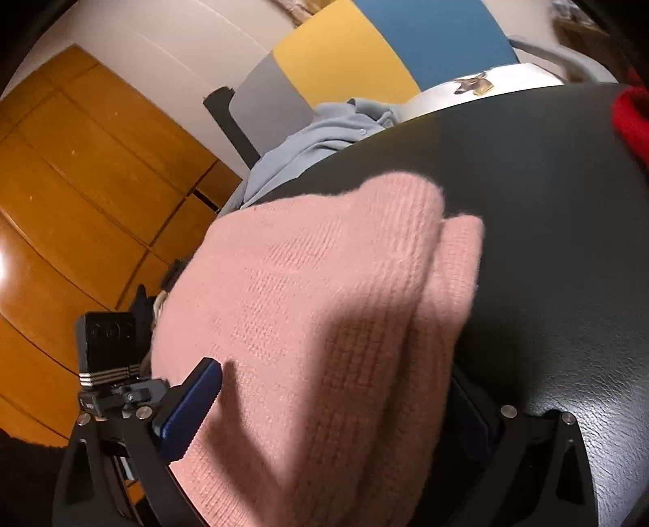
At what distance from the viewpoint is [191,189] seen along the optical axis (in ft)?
4.30

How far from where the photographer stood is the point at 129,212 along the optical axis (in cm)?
100.4

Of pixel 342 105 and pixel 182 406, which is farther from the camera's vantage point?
pixel 342 105

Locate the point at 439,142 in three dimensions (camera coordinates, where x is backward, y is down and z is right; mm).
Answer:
(-203, -143, 118)

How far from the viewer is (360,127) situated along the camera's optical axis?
640 millimetres

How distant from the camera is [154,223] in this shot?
111.9cm

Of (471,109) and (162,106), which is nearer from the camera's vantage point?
(471,109)

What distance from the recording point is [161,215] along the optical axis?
45.39 inches

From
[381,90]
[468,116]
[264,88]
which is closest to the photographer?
[468,116]

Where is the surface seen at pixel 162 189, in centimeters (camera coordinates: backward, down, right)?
(-116.2, -54.8, -93.2)

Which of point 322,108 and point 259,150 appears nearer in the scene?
point 322,108

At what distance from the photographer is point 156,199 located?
3.713ft

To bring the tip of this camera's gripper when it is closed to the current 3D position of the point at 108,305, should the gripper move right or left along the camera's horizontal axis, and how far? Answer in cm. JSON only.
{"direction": "left", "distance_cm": 104.9}

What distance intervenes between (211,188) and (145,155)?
515 mm

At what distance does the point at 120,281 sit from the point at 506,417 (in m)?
1.40

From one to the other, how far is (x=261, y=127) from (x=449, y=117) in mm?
983

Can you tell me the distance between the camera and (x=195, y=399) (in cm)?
7.5

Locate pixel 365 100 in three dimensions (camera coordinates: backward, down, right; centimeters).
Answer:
(-62.3, -57.4, 13.6)

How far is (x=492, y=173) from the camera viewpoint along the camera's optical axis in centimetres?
13.6

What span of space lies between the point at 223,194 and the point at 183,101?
0.73 metres

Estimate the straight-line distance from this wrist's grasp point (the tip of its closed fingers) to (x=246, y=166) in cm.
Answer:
166.8

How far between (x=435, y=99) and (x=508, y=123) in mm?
441

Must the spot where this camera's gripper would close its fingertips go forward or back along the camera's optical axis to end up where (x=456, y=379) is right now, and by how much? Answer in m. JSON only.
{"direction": "back", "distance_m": 0.052}

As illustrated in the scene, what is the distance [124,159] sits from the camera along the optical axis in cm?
96.3

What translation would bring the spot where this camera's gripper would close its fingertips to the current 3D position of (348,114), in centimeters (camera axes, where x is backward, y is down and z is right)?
(-52.2, -56.6, 7.9)

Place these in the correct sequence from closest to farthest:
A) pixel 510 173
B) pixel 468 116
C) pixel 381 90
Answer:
pixel 510 173 < pixel 468 116 < pixel 381 90

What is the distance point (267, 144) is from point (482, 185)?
110.4cm
